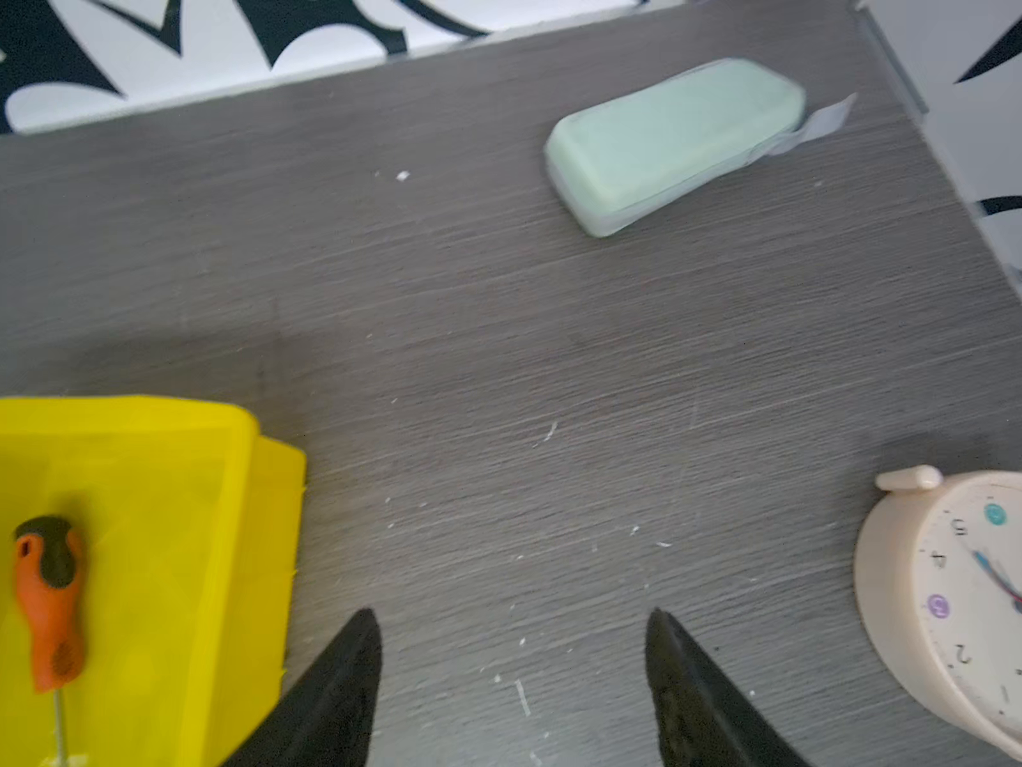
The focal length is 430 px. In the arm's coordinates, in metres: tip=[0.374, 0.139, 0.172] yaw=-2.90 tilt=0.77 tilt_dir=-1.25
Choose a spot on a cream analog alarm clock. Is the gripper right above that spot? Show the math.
Cream analog alarm clock: at (1013, 611)
Spot straight below the gripper: (536, 565)
Offset right in the image ≈ 0.228 m
Offset up in the image ≈ -0.018 m
Image right, in the arm's axes = (cos(yaw), sin(yaw)) = (cos(-2.90), sin(-2.90)) = (-0.971, -0.239)
Image up, in the arm's axes = (-sin(yaw), cos(yaw)) = (0.239, -0.971)
Move = offset right * image right + offset up * image up = 0.228 * (-0.971, -0.239) + (-0.018) * (0.239, -0.971) = (-0.226, -0.037) m
New position = tip + move = (0.374, 0.139) + (-0.226, -0.037) = (0.148, 0.102) m
Distance to move = sqrt((-0.226)^2 + (-0.037)^2) = 0.229 m
Lined up (within 0.02 m)? 0.229 >= 0.02, so no
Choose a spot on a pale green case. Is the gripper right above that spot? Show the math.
Pale green case: at (671, 142)
Spot straight below the gripper: (536, 565)
Offset right in the image ≈ 0.092 m
Offset up in the image ≈ 0.236 m
Image right, in the arm's axes = (cos(yaw), sin(yaw)) = (cos(-2.90), sin(-2.90)) = (-0.971, -0.239)
Image up, in the arm's axes = (-sin(yaw), cos(yaw)) = (0.239, -0.971)
Move = offset right * image right + offset up * image up = 0.092 * (-0.971, -0.239) + 0.236 * (0.239, -0.971) = (-0.033, -0.251) m
New position = tip + move = (0.374, 0.139) + (-0.033, -0.251) = (0.341, -0.112) m
Distance to move = sqrt((-0.033)^2 + (-0.251)^2) = 0.253 m
Lined up (within 0.02 m)? 0.253 >= 0.02, so no
